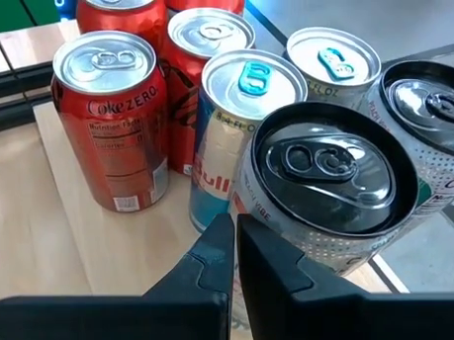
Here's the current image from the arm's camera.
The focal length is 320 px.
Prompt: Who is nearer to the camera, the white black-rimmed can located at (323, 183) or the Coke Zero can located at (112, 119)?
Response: The white black-rimmed can

